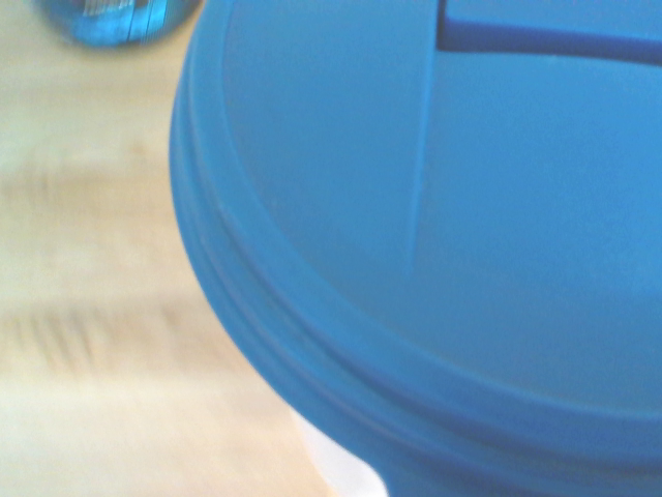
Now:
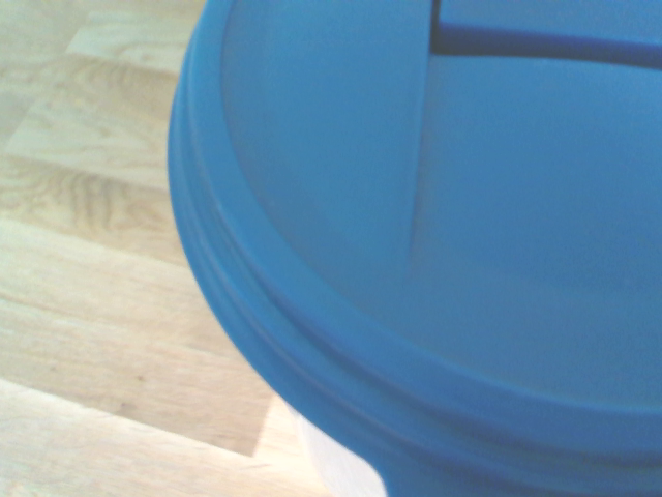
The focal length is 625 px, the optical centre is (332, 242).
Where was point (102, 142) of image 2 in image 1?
[69, 294]
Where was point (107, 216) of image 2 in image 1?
[108, 379]
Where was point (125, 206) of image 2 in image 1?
[125, 360]
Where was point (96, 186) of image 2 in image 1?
[81, 348]
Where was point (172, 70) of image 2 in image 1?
[114, 185]
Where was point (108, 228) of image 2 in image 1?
[114, 392]
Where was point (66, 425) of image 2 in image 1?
out of view
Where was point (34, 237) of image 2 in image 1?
[31, 433]
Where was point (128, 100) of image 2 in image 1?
[80, 236]
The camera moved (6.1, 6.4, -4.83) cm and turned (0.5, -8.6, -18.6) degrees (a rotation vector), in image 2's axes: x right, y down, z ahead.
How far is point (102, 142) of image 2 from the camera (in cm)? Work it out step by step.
In image 1: (69, 294)
Lens distortion: small
Corrected for the turn = (69, 294) rotated by (-0.5, 8.6, 18.6) degrees = (169, 229)
Shift in y = 229 - 142 = 87 px
Pixels from centre = 229 - 242 = -13 px
Depth = (focal length · move down - pixels from centre · move ahead) / shift = (625 · 6.4 - (-13) · (-4.83)) / 87 = (4000 - 62.79) / 87 = 3937.21 / 87 = 45.3 cm
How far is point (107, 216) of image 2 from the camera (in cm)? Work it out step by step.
In image 1: (108, 379)
Lens distortion: small
Corrected for the turn = (108, 379) rotated by (-0.5, 8.6, 18.6) degrees = (177, 318)
Shift in y = 318 - 216 = 102 px
Pixels from centre = 318 - 242 = 76 px
Depth = (focal length · move down - pixels from centre · move ahead) / shift = (625 · 6.4 - 76 · (-4.83)) / 102 = (4000 - (-367.08)) / 102 = 4367.08 / 102 = 42.8 cm
